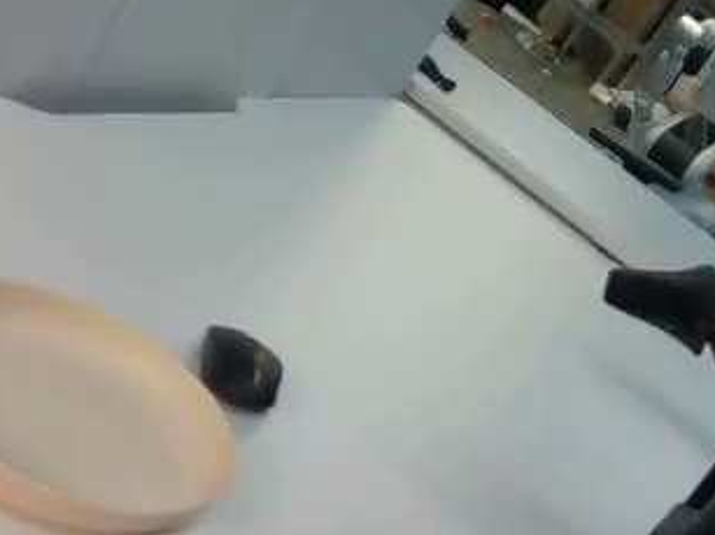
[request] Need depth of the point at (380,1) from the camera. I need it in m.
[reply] 1.672m from the camera.
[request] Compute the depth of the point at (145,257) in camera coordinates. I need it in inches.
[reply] It's about 42.1in away.
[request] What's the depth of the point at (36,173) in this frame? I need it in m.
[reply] 1.090m, roughly.
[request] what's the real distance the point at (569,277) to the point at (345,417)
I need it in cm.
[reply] About 66.0cm, straight-line.
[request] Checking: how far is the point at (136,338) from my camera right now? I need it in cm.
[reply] Looks like 90.4cm.
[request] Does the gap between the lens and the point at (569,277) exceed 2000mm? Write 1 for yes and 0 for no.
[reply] 0
